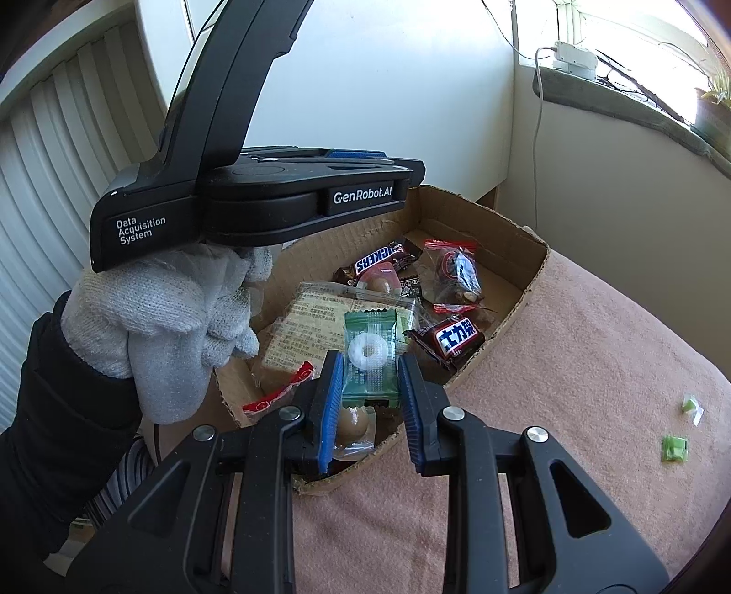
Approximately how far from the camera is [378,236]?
0.29 metres

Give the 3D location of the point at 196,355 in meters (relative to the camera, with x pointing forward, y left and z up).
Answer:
(0.114, 0.081, -0.032)

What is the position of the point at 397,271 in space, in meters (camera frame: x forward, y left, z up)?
(0.267, -0.028, 0.017)

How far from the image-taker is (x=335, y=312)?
0.20 m

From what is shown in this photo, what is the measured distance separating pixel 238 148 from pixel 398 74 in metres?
0.32

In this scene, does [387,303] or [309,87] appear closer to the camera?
[387,303]

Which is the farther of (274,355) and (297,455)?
(274,355)

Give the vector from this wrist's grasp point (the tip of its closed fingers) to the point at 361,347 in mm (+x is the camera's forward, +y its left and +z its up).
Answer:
(-6, 4, 10)

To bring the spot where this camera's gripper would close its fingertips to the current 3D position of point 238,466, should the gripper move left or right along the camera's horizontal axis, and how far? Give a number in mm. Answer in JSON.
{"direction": "left", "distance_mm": 38}

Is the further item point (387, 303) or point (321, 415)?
point (387, 303)

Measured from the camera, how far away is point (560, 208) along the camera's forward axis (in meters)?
0.54

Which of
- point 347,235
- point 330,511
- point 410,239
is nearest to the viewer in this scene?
point 330,511

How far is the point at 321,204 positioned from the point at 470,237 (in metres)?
0.22

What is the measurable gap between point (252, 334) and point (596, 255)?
0.72 metres

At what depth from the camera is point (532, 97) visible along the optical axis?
433mm

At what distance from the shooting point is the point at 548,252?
7.47 inches

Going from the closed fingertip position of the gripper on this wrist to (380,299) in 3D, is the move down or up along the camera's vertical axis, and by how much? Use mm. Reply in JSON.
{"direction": "up", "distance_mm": 29}

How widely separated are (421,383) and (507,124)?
0.66m

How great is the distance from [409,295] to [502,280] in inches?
3.81

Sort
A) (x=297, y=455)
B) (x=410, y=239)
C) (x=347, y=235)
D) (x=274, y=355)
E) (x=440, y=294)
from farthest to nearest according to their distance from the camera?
1. (x=410, y=239)
2. (x=347, y=235)
3. (x=440, y=294)
4. (x=274, y=355)
5. (x=297, y=455)

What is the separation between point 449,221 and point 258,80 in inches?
9.90

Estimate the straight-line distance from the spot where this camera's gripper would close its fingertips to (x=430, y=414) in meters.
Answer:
0.05

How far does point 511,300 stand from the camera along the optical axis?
0.24m

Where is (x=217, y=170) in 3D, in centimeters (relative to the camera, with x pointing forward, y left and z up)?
(7.1, 4.6, 3.6)

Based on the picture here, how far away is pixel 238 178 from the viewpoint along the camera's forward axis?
6.8 centimetres

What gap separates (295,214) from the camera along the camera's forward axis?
0.08 meters

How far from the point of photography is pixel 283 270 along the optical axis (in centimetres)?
24.2
